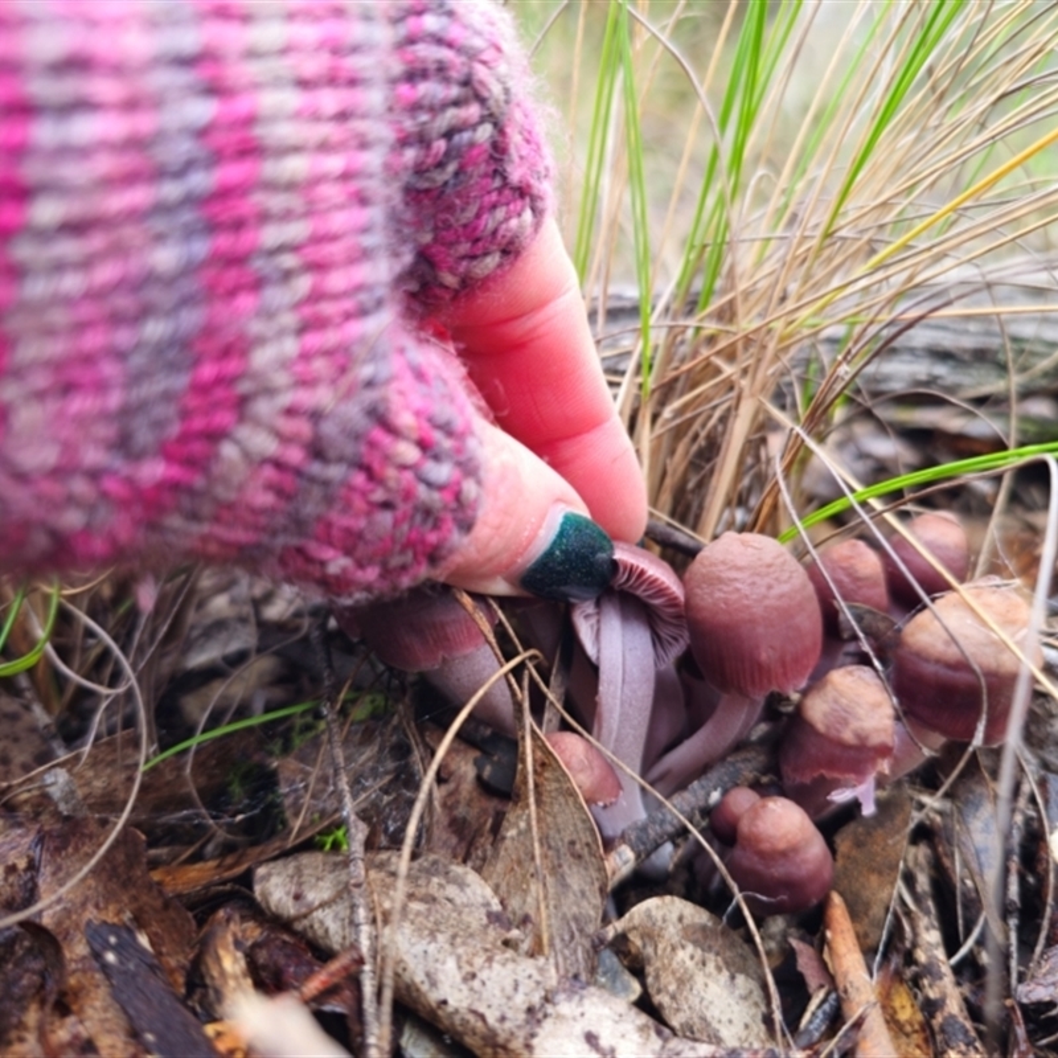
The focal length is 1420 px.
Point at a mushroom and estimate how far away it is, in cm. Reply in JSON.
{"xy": [628, 665], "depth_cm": 20.1}
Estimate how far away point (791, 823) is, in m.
0.18
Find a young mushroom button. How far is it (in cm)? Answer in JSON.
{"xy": [743, 642], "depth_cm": 18.5}
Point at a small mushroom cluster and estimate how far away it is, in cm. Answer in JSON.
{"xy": [758, 663], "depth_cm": 18.6}
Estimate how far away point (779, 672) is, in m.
0.19
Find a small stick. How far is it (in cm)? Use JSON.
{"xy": [688, 808], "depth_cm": 20.1}
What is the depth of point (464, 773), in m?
0.20
